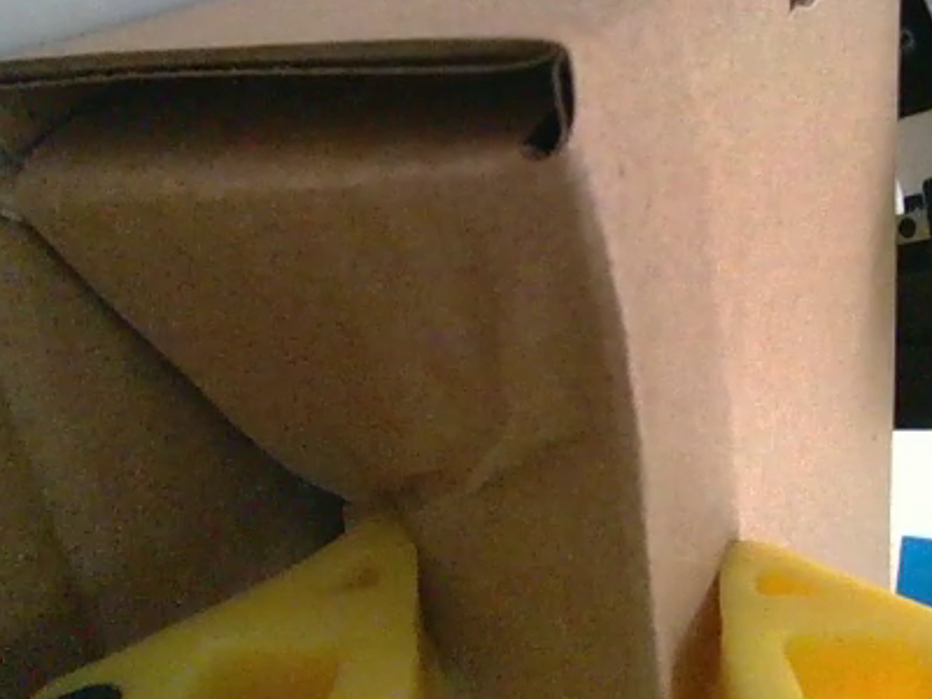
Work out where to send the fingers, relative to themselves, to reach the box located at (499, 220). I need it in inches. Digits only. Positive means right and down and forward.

-0.2, -1.9, -0.6

